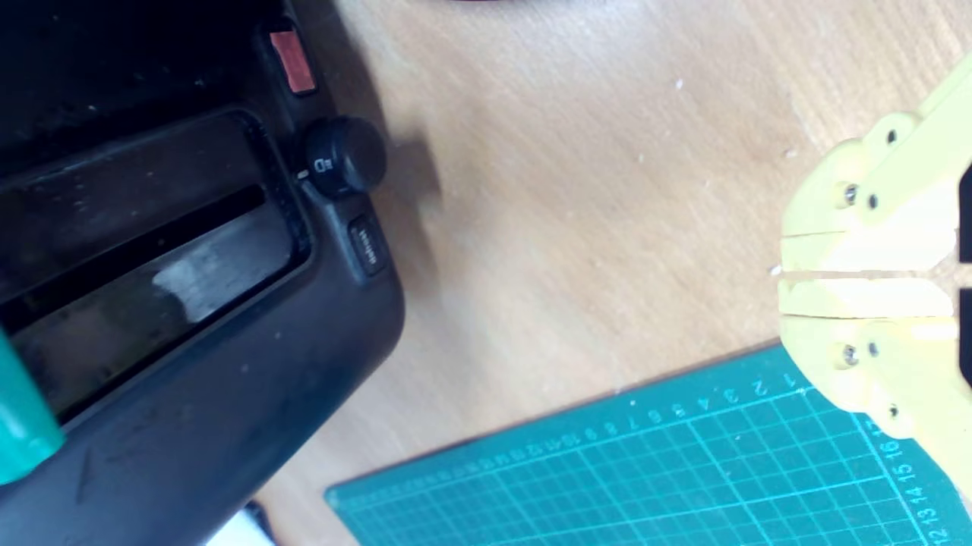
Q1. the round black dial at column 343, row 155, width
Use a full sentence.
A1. The real width of the round black dial at column 343, row 155 is roughly 0.03 m.

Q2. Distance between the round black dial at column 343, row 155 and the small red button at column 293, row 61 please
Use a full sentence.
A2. Taking depth into account, the round black dial at column 343, row 155 and the small red button at column 293, row 61 are 0.04 m apart.

